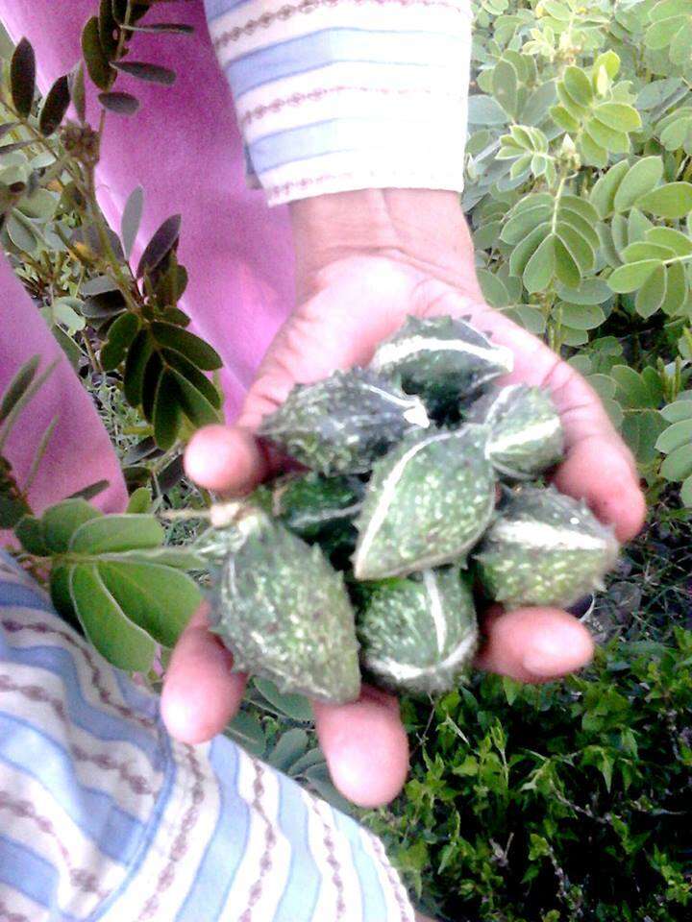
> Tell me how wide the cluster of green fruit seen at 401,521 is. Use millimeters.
Just about 102 millimeters.
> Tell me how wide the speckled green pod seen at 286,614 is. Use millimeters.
Just about 31 millimeters.
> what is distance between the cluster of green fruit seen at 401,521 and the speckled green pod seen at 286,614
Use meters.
Close to 0.036 meters.
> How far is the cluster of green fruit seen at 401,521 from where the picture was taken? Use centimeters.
Close to 30.5 centimeters.
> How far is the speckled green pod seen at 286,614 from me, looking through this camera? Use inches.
Looks like 11.7 inches.
